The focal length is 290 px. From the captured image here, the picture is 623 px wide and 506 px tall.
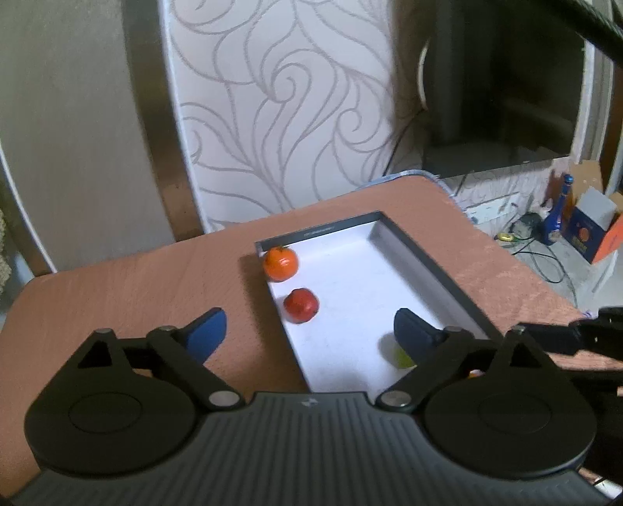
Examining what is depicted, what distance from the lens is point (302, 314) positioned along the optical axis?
0.921 feet

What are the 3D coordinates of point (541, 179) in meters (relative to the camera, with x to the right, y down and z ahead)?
(1.005, -0.289, 0.954)

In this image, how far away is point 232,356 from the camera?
262 mm

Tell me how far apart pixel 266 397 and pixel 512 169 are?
3.578 feet

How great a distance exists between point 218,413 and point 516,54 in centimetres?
84.2

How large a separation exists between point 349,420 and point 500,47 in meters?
0.754

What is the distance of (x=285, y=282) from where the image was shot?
34.1cm

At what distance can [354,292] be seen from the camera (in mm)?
323

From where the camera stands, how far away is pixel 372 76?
0.495m

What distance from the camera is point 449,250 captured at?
0.377 m

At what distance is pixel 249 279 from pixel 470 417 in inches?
12.64

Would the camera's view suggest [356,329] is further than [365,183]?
No

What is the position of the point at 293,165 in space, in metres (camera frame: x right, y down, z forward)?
(-0.034, -0.155, 0.548)

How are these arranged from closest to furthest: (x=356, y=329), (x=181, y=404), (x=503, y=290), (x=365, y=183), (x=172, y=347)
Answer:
1. (x=181, y=404)
2. (x=172, y=347)
3. (x=356, y=329)
4. (x=503, y=290)
5. (x=365, y=183)

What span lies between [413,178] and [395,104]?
0.535 ft

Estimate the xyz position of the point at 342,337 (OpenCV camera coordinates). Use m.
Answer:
(0.031, 0.090, 0.275)

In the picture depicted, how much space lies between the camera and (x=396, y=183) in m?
0.556

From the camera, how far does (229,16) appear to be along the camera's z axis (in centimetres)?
34.6

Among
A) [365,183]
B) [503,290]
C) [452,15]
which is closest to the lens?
[503,290]

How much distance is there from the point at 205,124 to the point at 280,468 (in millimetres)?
501

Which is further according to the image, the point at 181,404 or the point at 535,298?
the point at 535,298

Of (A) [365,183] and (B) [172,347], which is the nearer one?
(B) [172,347]

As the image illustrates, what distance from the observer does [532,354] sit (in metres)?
0.067
